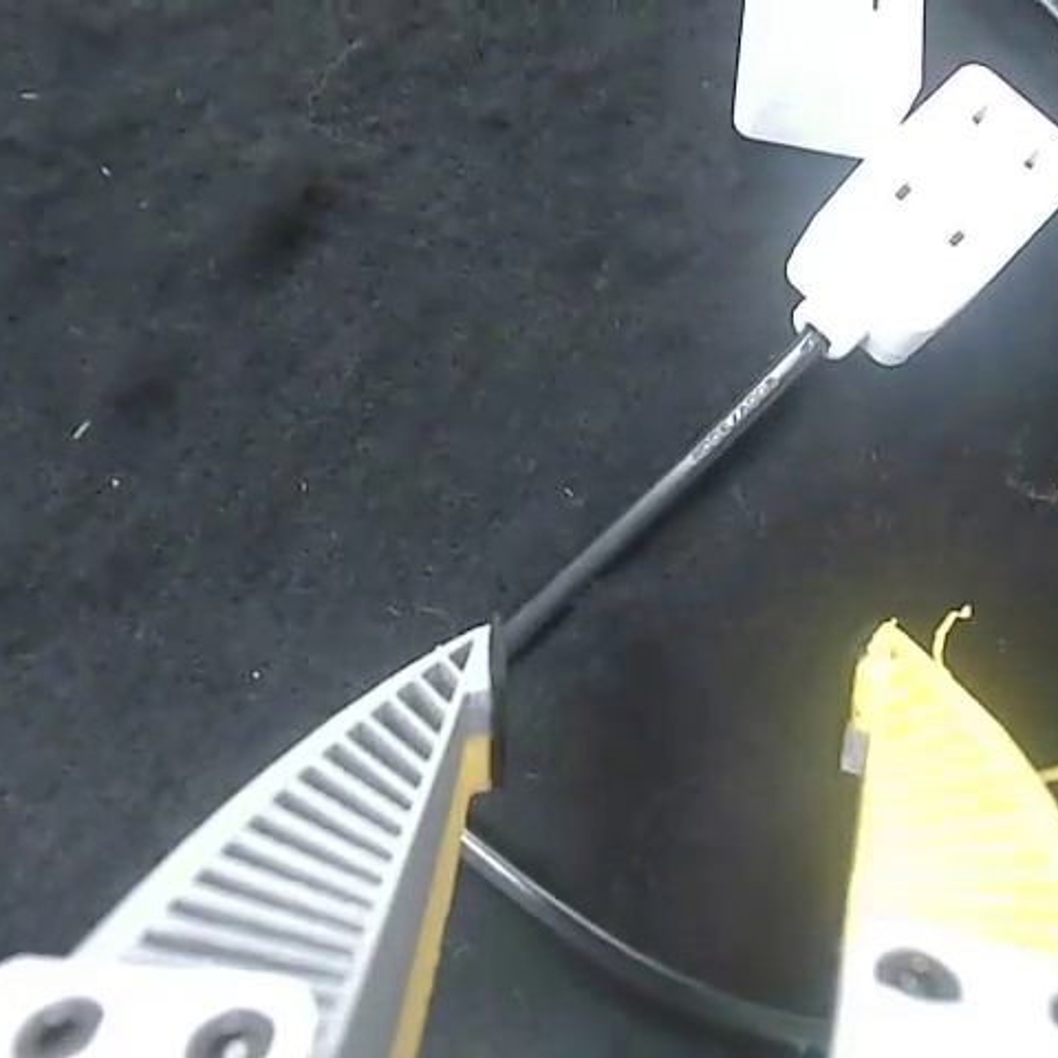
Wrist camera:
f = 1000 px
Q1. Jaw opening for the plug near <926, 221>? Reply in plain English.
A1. About 2.8 cm.

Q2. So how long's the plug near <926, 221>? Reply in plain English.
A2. Maybe 5.4 cm.

